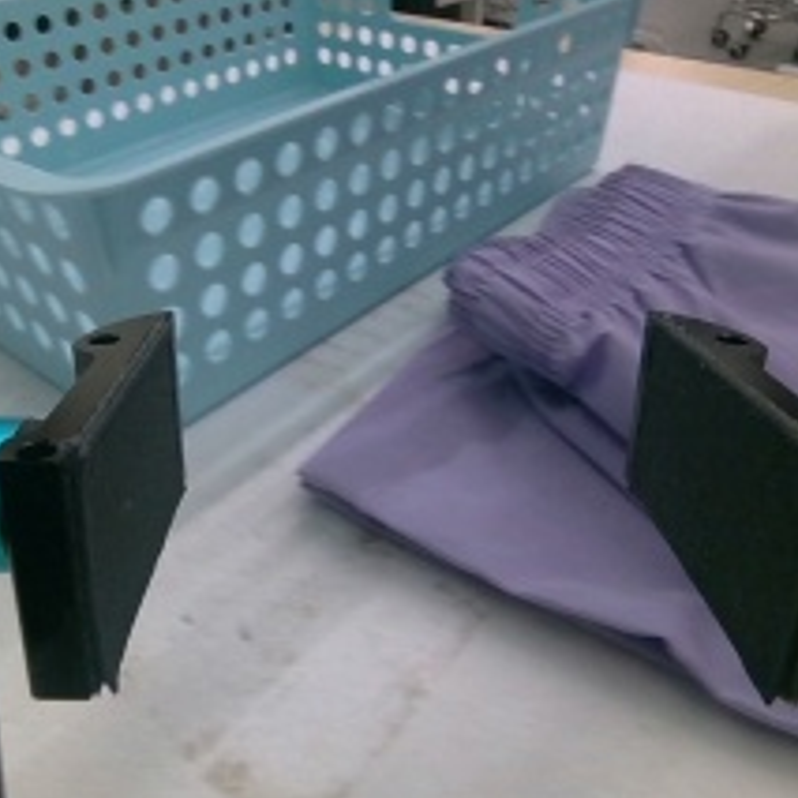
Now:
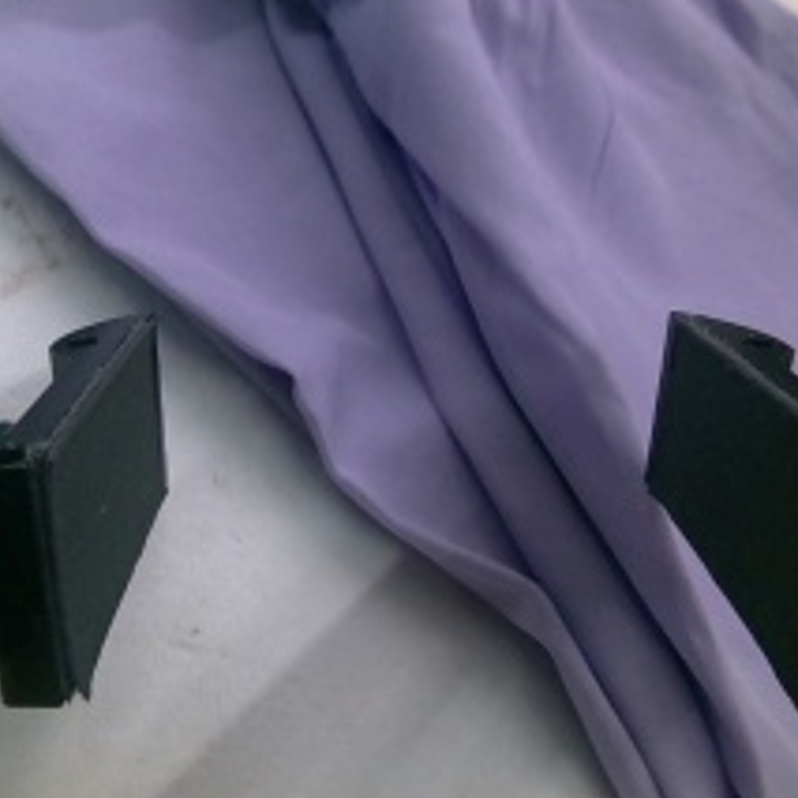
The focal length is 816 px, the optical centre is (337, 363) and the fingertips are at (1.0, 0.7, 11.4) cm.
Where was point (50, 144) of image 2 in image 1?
[456, 542]
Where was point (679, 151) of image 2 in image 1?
out of view
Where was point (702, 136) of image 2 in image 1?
out of view
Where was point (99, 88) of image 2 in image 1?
[465, 496]
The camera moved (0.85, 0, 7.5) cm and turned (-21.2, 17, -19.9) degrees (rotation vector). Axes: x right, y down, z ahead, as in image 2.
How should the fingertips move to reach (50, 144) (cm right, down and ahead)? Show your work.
Same point in image 1: (456, 542)
Lens distortion: small
With the camera's turn undone = (456, 542) rotated by (21.2, -17, 19.9) degrees = (199, 227)
Parallax in x = 199 - 50 = 149 px
Pixels from centre = 199 - 337 = -138 px
Depth = (focal length × move right - pixels from centre × move ahead) / parallax = (816 × 0.85 - (-138) × 7.5) / 149 = (693.6 - (-1035)) / 149 = 1728.6 / 149 = 11.6 cm
Right of the camera = (x - centre x) × depth / focal length = (50 - 337) × 11.6 / 816 = -4.1 cm
Down from the camera = (y - centre y) × depth / focal length = (144 - 363) × 11.6 / 816 = -3.1 cm
Offset = (right, down, depth) - fingertips = (-4.1, -3.1, 11.6) - (1.0, 0.7, 11.4) = (-5.1, -3.8, 0.2) cm
Between the fingers? no
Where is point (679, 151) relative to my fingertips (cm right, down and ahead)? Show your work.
Same point in image 1: out of view, so can't triangulate
Estimated depth ≈ 19.4 cm
Right of the camera = (x - centre x) × depth / focal length = (679 - 337) × 19.4 / 816 = 8.1 cm
Down from the camera = (y - centre y) × depth / focal length = (151 - 363) × 19.4 / 816 = -5.0 cm
Offset = (right, down, depth) - fingertips = (8.1, -5.0, 19.4) - (1.0, 0.7, 11.4) = (7.1, -5.7, 8.0) cm
Between the fingers? no
